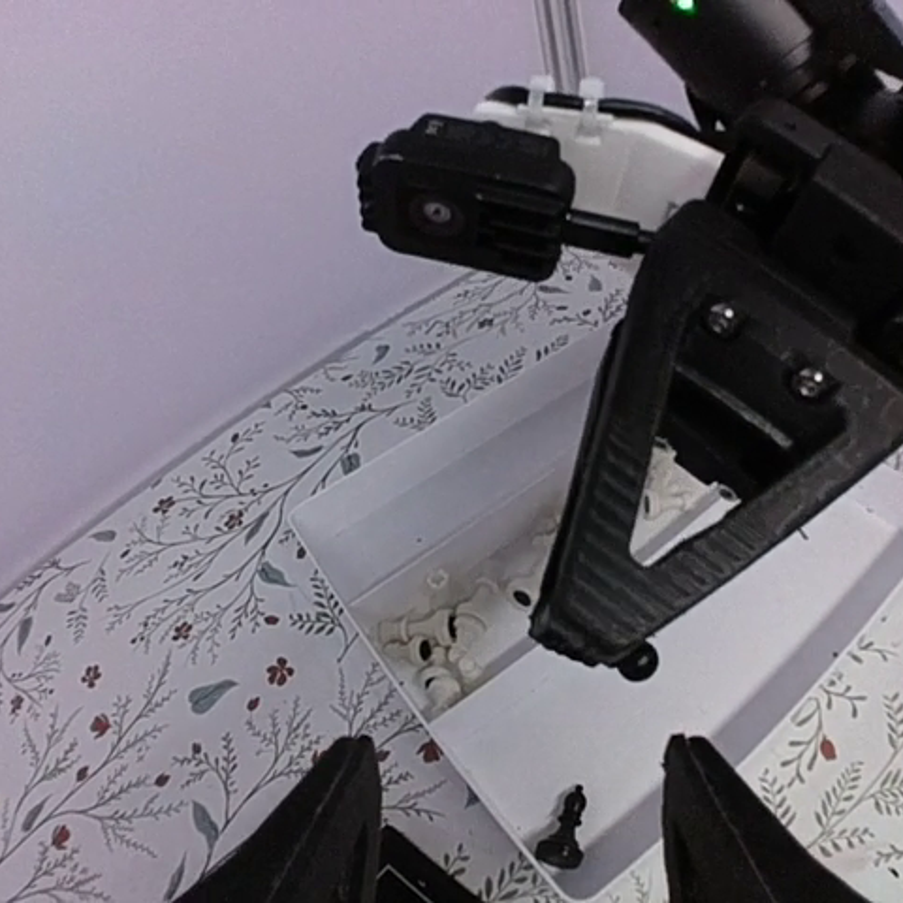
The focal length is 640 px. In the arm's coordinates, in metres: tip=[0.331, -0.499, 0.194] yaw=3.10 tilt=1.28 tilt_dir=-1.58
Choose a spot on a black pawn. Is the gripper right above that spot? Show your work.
Black pawn: at (559, 851)
Spot straight below the gripper: (580, 900)
Error right in the picture ~ -0.008 m
Error up in the picture ~ 0.020 m
Picture right, in the arm's axes = (cos(yaw), sin(yaw)) = (cos(3.10), sin(3.10)) = (-0.999, 0.042)
Picture up, in the arm's axes = (-sin(yaw), cos(yaw)) = (-0.042, -0.999)
Move = error right * picture right + error up * picture up = -0.008 * (-0.999, 0.042) + 0.020 * (-0.042, -0.999) = (0.007, -0.020) m
New position = tip + move = (0.331, -0.499) + (0.007, -0.020) = (0.338, -0.519) m
Distance to move = sqrt(0.007**2 + (-0.020)**2) = 0.021 m
Lined up (within 0.02 m)? 0.021 >= 0.02, so no
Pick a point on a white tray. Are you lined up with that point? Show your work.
White tray: at (548, 725)
Spot straight below the gripper: (580, 900)
Error right in the picture ~ -0.012 m
Error up in the picture ~ 0.084 m
Picture right, in the arm's axes = (cos(yaw), sin(yaw)) = (cos(3.10), sin(3.10)) = (-0.999, 0.042)
Picture up, in the arm's axes = (-sin(yaw), cos(yaw)) = (-0.042, -0.999)
Move = error right * picture right + error up * picture up = -0.012 * (-0.999, 0.042) + 0.084 * (-0.042, -0.999) = (0.008, -0.084) m
New position = tip + move = (0.331, -0.499) + (0.008, -0.084) = (0.339, -0.583) m
Distance to move = sqrt(0.008**2 + (-0.084)**2) = 0.084 m
Lined up (within 0.02 m)? 0.084 >= 0.02, so no
